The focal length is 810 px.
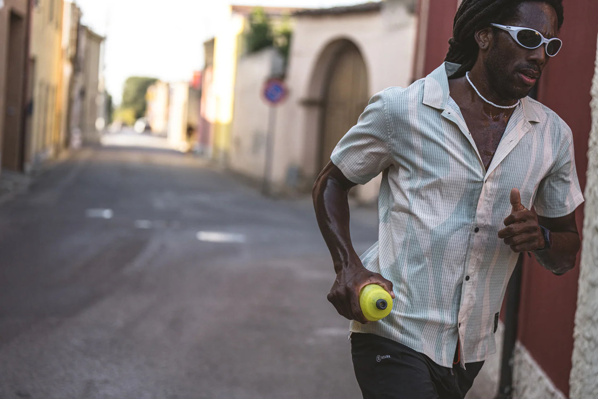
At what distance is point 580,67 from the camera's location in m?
3.86

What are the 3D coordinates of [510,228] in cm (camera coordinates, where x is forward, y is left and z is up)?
(227, -59, -8)

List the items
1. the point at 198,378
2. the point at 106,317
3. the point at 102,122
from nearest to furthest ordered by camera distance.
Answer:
the point at 198,378 → the point at 106,317 → the point at 102,122

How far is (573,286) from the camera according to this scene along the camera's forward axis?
12.4ft

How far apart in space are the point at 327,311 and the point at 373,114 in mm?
4984

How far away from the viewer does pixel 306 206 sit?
1814cm

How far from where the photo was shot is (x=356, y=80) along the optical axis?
66.6ft

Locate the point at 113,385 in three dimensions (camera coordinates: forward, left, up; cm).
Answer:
(482, 110, -110)

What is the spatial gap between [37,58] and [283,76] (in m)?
6.97

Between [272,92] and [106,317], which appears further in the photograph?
[272,92]

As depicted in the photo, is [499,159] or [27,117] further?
[27,117]

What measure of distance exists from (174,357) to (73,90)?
1441 inches

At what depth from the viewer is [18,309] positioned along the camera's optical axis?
21.1 ft

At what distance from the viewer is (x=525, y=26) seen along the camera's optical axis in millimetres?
2395

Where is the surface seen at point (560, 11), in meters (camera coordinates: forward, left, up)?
(2.51, -0.81, 0.58)

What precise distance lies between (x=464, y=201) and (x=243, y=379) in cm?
306

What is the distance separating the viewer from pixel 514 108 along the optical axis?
8.19ft

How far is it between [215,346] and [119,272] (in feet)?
8.96

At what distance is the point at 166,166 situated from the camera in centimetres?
2839

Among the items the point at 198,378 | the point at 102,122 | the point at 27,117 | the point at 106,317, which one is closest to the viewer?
the point at 198,378

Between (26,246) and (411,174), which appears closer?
(411,174)

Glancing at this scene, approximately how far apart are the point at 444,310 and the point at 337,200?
49 cm

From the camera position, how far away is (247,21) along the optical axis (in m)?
32.0
